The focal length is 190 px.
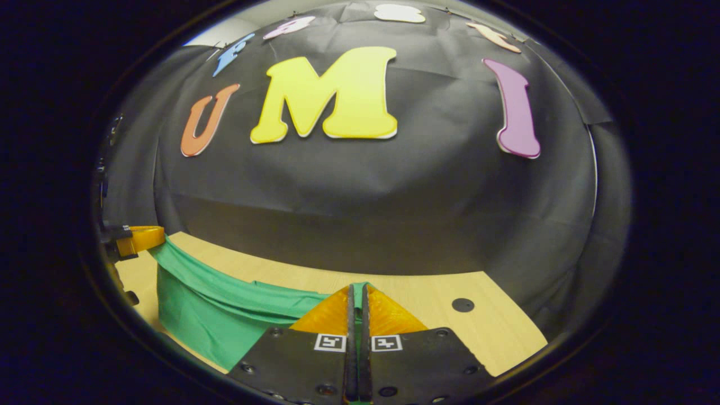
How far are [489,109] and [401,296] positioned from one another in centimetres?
50.9

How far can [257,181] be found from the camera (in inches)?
14.26

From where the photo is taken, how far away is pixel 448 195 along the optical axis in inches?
12.91

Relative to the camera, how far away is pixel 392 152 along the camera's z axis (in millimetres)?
326

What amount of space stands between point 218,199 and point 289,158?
0.259 meters

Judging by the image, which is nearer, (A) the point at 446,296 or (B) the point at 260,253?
(A) the point at 446,296

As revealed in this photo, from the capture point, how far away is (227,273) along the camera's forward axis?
1.112 feet

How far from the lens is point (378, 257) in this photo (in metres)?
0.401

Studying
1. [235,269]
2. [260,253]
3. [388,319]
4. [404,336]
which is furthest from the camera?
[260,253]

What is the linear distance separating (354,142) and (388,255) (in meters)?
0.288

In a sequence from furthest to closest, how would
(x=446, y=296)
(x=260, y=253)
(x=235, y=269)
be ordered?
(x=260, y=253)
(x=235, y=269)
(x=446, y=296)

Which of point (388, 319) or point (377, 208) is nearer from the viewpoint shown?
point (388, 319)

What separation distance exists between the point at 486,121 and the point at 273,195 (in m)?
0.502

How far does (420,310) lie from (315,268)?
0.281 metres

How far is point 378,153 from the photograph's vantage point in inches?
13.04

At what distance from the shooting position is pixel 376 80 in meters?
0.308

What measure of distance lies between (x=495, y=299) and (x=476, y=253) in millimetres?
151

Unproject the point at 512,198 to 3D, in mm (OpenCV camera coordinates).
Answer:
(349, -24, 304)

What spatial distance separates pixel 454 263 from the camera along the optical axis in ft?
1.288

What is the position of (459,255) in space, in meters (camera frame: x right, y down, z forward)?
(0.241, 0.133, 0.381)

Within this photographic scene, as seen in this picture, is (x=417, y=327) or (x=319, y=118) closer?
(x=417, y=327)

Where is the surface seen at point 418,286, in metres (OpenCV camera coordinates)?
(0.137, 0.216, 0.379)

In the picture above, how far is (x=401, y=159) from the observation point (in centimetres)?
32.4
